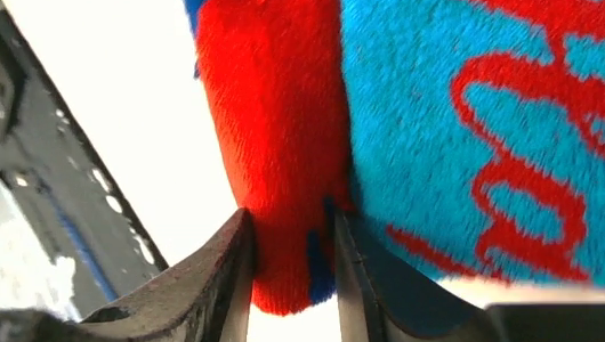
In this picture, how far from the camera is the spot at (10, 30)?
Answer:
Maybe 30.0 cm.
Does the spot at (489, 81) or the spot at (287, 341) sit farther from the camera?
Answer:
The spot at (287, 341) sits farther back.
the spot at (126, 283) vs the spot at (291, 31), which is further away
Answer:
The spot at (126, 283), by depth.
